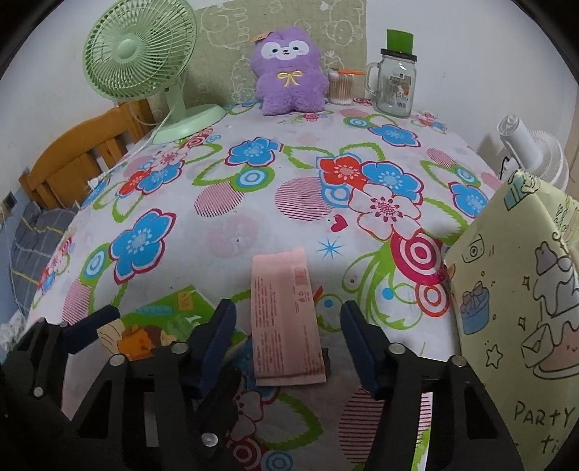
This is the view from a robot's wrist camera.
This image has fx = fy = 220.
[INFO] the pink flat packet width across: 0.04m
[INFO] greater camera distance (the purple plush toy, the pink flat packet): the purple plush toy
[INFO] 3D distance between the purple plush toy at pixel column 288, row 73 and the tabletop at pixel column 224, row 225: 0.32m
